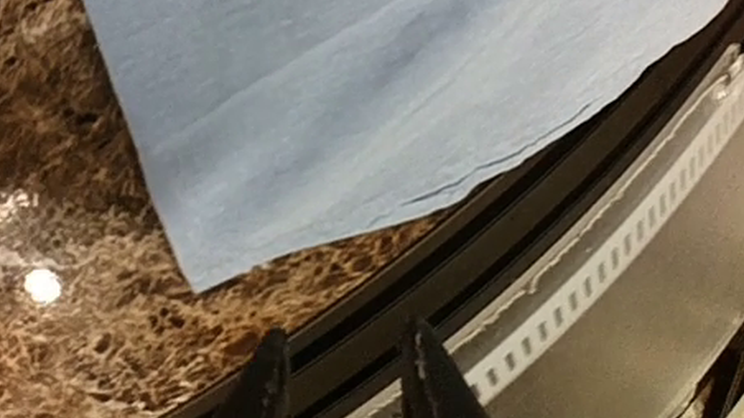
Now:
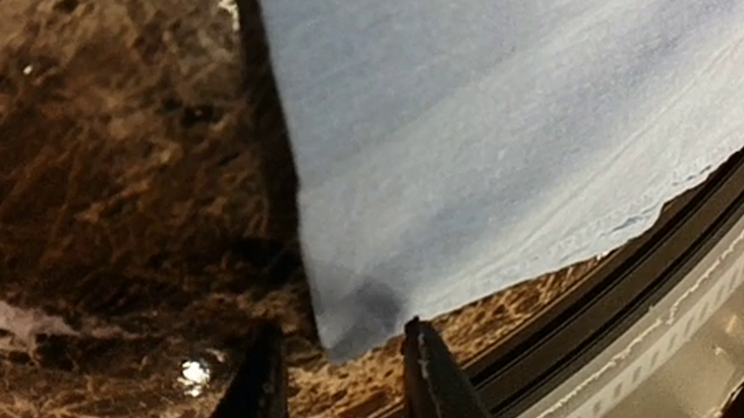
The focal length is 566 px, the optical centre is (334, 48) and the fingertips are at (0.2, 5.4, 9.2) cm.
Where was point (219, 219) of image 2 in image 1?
[104, 183]
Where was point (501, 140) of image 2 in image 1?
[283, 130]
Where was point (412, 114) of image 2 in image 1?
[208, 112]
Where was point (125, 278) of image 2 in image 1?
[53, 224]
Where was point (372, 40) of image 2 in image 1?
[169, 68]
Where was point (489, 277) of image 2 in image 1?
[304, 230]
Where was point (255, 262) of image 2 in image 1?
[131, 213]
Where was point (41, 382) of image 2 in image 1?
[7, 306]
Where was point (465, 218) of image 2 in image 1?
[266, 183]
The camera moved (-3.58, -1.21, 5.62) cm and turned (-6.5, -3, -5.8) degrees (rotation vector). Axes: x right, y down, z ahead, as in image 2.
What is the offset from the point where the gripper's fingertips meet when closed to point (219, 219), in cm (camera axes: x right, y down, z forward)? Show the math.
In image 1: (104, 183)
Lens distortion: large, but it has little effect on this depth
Without the rotation = (104, 183) rotated by (6.5, 3, 5.8) degrees = (133, 93)
Shift in y = 93 − 219 = -126 px
Pixels from centre = 93 − 48 = 45 px
Depth = (focal length × move down − pixels from centre × move ahead) ÷ shift = (566 × (-1.21) − 45 × 5.62) ÷ (-126) = (-684.86 − 252.9) ÷ (-126) = -937.76 ÷ (-126) = 7.4 cm
Right of the camera ≈ -1.6 cm
Down from the camera ≈ 2.4 cm
From the fingertips = (right, down, depth) − fingertips = (-1.6, 2.4, 7.4) − (0.2, 5.4, 9.2) = (-1.8, -3.0, -1.8) cm
Between the fingers? no
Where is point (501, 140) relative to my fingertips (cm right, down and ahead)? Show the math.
In image 1: (283, 130)
Lens distortion: small
Without the rotation = (283, 130) rotated by (6.5, 3, 5.8) degrees = (308, 61)
Shift in x = 308 − 501 = -193 px
Pixels from centre = 308 − 334 = -26 px
Depth = (focal length × move right − pixels from centre × move ahead) ÷ shift = (566 × (-3.58) − (-26) × 5.62) ÷ (-193) = (-2026.28 − (-146.12)) ÷ (-193) = -1880.16 ÷ (-193) = 9.7 cm
Right of the camera ≈ 3.0 cm
Down from the camera ≈ 1.7 cm
From the fingertips = (right, down, depth) − fingertips = (3.0, 1.7, 9.7) − (0.2, 5.4, 9.2) = (2.8, -3.7, 0.5) cm
Between the fingers? no
